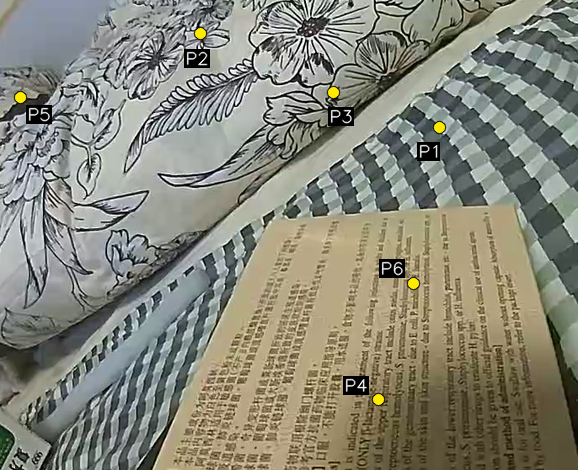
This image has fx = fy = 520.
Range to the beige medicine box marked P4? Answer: 3.9in
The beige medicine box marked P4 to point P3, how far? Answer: 12.5in
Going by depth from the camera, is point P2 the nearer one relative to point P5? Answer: yes
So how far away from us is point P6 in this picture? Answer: 5.4in
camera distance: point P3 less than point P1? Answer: no
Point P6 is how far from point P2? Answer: 14.2in
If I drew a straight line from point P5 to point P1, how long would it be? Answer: 32.0in
